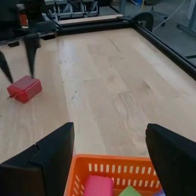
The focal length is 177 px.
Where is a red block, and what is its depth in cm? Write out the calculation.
Pixel: (24, 88)
Opposite edges: (13, 97), (38, 79)
Size in the image = √((38 - 13)² + (97 - 79)²) = 31 px
Physical size ≈ 6.5 cm
Depth = focal length × physical size / size in the image = 177 × 6.5 / 31 = 37.1 cm
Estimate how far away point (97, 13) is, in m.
2.174
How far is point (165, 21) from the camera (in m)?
3.174
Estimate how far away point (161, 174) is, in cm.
8.6
